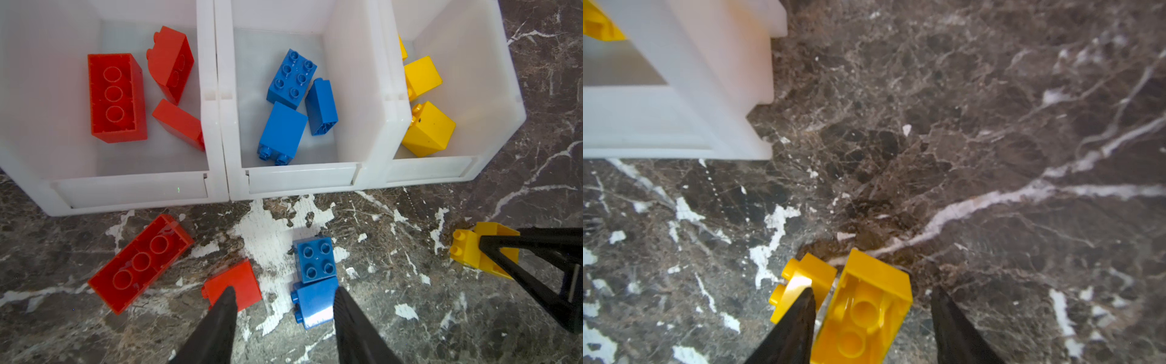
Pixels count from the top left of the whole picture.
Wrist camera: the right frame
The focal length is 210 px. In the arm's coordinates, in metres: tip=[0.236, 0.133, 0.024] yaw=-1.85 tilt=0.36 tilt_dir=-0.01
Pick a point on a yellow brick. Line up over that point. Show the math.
Yellow brick: at (867, 314)
Where the gripper would land: (871, 299)
Offset right in the picture ≈ -0.001 m
Offset up in the picture ≈ -0.003 m
Picture right, in the arm's axes = (cos(yaw), sin(yaw)) = (cos(-1.85), sin(-1.85)) = (-0.276, -0.961)
Picture up, in the arm's axes = (-sin(yaw), cos(yaw)) = (0.961, -0.276)
Move = offset right * picture right + offset up * picture up = -0.001 * (-0.276, -0.961) + (-0.003) * (0.961, -0.276) = (-0.003, 0.002) m
Target = tip + move = (0.236, 0.133) + (-0.003, 0.002) = (0.233, 0.135) m
Length of the move = sqrt((-0.003)^2 + 0.002^2) = 0.004 m
Lined up before moving (within 0.02 m)? 0.004 < 0.02, so yes
